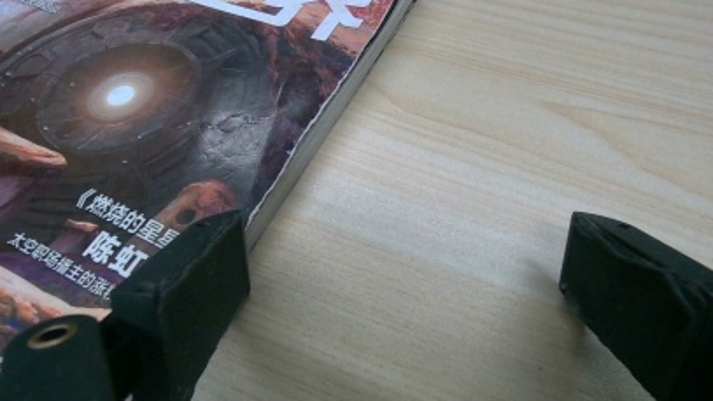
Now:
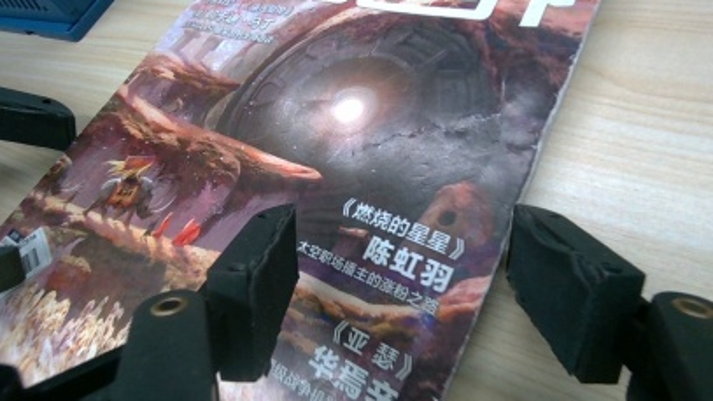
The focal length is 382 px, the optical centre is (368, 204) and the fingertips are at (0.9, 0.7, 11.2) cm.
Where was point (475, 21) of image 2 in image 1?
[272, 27]
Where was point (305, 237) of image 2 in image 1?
[24, 228]
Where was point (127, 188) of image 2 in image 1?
out of view
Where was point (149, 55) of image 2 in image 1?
out of view
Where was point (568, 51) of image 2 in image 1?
[342, 67]
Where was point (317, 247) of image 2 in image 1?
[34, 240]
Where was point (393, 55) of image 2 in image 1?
[184, 46]
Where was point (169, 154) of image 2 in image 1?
out of view
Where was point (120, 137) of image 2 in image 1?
out of view
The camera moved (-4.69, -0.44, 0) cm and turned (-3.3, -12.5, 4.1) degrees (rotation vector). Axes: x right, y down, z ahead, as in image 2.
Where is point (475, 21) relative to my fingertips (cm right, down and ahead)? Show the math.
Same point in image 1: (272, 27)
Lens distortion: small
Without the rotation = (272, 27) rotated by (3.3, 12.5, -4.1) degrees = (343, 10)
Disparity in x = 343 - 475 = -132 px
Pixels from centre = 343 - 368 = -25 px
Depth = (focal length * move right - pixels from centre * move ahead) / disparity = (382 * (-4.69) - (-25) * 0) / (-132) = (-1791.58 - 0) / (-132) = -1791.58 / (-132) = 13.6 cm
Right of the camera = (x - centre x) * depth / focal length = (475 - 368) * 13.6 / 382 = 3.8 cm
Down from the camera = (y - centre y) * depth / focal length = (21 - 204) * 13.6 / 382 = -6.5 cm
Offset = (right, down, depth) - fingertips = (3.8, -6.5, 13.6) - (0.9, 0.7, 11.2) = (2.9, -7.2, 2.4) cm
Would closing now pinch that exact spot? no
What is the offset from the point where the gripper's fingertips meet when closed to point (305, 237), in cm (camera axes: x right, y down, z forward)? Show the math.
Same point in image 1: (24, 228)
Lens distortion: small
Without the rotation = (24, 228) rotated by (3.3, 12.5, -4.1) degrees = (154, 222)
Disparity in x = 154 - 305 = -151 px
Pixels from centre = 154 - 368 = -214 px
Depth = (focal length * move right - pixels from centre * move ahead) / disparity = (382 * (-4.69) - (-214) * 0) / (-151) = (-1791.58 - 0) / (-151) = -1791.58 / (-151) = 11.9 cm
Right of the camera = (x - centre x) * depth / focal length = (305 - 368) * 11.9 / 382 = -2.0 cm
Down from the camera = (y - centre y) * depth / focal length = (237 - 204) * 11.9 / 382 = 1.0 cm
Offset = (right, down, depth) - fingertips = (-2.0, 1.0, 11.9) - (0.9, 0.7, 11.2) = (-2.9, 0.3, 0.7) cm
Would closing now pinch that exact spot? maybe
